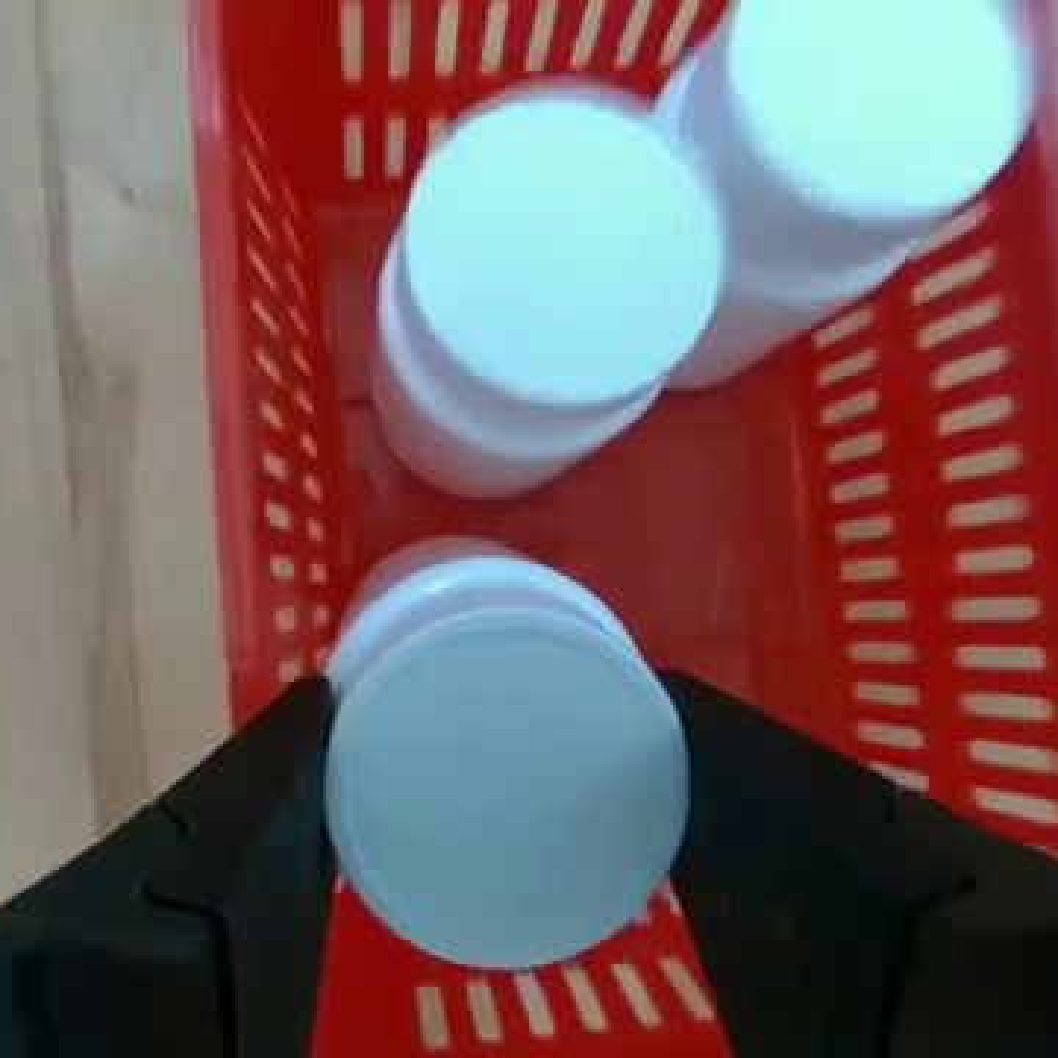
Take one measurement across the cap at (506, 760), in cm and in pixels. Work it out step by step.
True size: about 3.5 cm
Edge pixels: (506, 612), (506, 965)
Apparent size = 965 - 612 = 353 px
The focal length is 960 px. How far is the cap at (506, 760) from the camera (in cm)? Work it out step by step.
Distance = focal length * true size / apparent size = 960 * 3.5 / 353 = 9.5 cm
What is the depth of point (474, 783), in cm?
9.1
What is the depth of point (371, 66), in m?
0.142
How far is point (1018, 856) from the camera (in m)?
0.063
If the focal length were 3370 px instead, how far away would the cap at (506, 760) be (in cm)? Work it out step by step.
Distance = focal length * true size / apparent size = 3370 * 3.5 / 353 = 33.4 cm
